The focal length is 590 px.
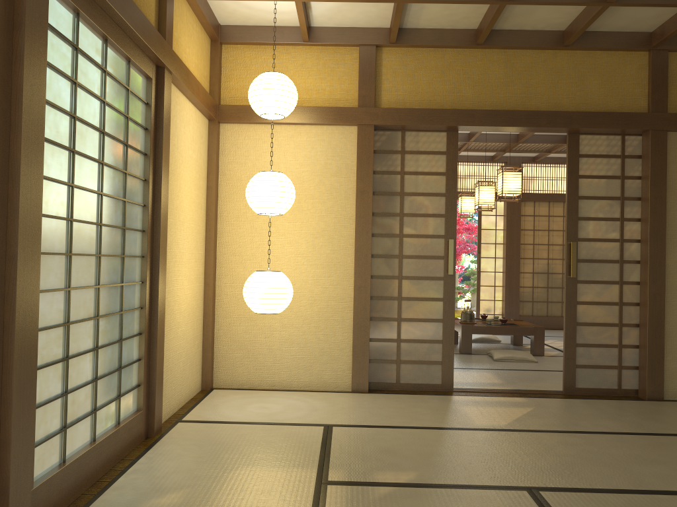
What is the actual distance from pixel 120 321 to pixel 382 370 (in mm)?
2528

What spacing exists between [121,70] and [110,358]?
149 cm

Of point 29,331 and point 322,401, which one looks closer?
point 29,331

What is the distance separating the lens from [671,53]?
490cm

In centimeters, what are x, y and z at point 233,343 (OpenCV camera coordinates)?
(-88, 76, 492)

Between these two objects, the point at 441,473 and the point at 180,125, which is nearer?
the point at 441,473

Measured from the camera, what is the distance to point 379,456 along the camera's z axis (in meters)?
3.22

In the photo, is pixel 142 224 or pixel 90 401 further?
pixel 142 224

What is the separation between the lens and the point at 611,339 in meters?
5.00

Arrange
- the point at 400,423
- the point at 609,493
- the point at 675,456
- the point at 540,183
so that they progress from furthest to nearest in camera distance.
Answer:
1. the point at 540,183
2. the point at 400,423
3. the point at 675,456
4. the point at 609,493

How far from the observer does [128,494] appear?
2.63m

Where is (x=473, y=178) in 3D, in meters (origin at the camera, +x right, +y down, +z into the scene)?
(2.35, -1.31, 10.26)

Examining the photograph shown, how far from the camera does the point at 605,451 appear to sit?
134 inches

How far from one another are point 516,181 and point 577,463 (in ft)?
12.5

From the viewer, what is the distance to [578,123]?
4.83 meters

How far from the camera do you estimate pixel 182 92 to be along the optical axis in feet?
13.3

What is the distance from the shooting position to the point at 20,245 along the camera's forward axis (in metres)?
2.03

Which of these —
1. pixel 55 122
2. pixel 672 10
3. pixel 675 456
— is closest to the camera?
pixel 55 122

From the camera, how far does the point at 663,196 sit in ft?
15.8

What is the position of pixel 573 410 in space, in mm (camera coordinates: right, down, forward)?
(1747, 1172, 4359)

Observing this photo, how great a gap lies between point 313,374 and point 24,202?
3.22 metres

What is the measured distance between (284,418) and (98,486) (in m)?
1.45

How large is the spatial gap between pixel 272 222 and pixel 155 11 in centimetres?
194
